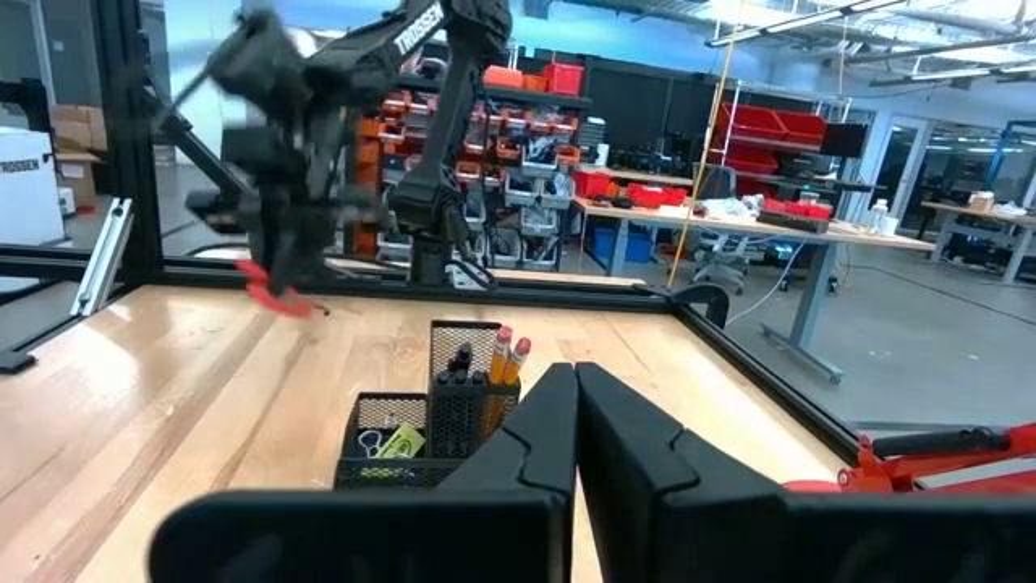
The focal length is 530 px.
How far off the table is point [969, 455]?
12.8 cm.
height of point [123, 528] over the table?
0.0 cm.
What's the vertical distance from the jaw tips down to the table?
20.0 cm.
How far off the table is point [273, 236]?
12.2 cm.
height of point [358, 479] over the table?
4.2 cm.
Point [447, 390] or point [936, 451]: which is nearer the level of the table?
Point [447, 390].
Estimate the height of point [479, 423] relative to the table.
7.8 cm.
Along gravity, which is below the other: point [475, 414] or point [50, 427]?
Point [50, 427].
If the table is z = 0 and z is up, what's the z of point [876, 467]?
9.4 cm.
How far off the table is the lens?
25.2 cm.
